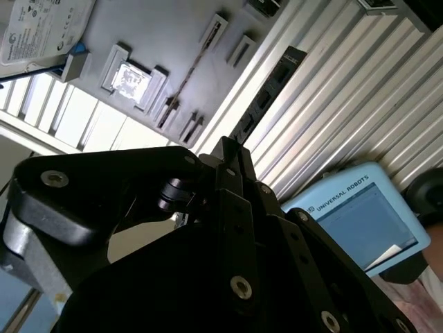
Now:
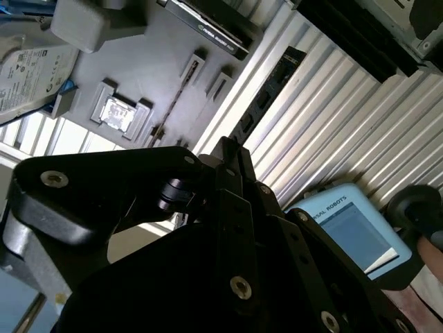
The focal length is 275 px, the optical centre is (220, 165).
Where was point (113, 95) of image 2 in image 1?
[127, 60]
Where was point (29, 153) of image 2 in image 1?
[34, 125]
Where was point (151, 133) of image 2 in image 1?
[166, 103]
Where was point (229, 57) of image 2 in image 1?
[252, 22]
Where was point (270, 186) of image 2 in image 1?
[288, 165]
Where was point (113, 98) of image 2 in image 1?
[126, 64]
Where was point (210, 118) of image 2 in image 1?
[229, 90]
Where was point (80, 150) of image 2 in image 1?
[88, 124]
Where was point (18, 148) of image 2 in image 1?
[22, 119]
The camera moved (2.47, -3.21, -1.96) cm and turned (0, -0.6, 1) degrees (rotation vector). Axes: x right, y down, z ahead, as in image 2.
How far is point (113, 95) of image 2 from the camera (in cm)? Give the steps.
Same point in image 1: (127, 60)
Lens distortion: small
With the camera's turn undone = (127, 60) rotated by (0, 0.6, -1) degrees = (128, 62)
Parallax in y = 62 - 95 = -33 px
Pixels from centre = 62 - 165 = -103 px
Depth = (focal length · move down - pixels from centre · move ahead) / parallax = (275 · (-3.21) - (-103) · (-1.96)) / (-33) = (-882.75 - 201.88) / (-33) = -1084.63 / (-33) = 32.9 cm
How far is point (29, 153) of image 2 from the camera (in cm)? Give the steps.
Same point in image 1: (34, 125)
Lens distortion: small
With the camera's turn undone = (34, 125) rotated by (0, 0.6, -1) degrees = (38, 128)
Parallax in y = 128 - 153 = -25 px
Pixels from centre = 128 - 165 = -37 px
Depth = (focal length · move down - pixels from centre · move ahead) / parallax = (275 · (-3.21) - (-37) · (-1.96)) / (-25) = (-882.75 - 72.52) / (-25) = -955.27 / (-25) = 38.2 cm
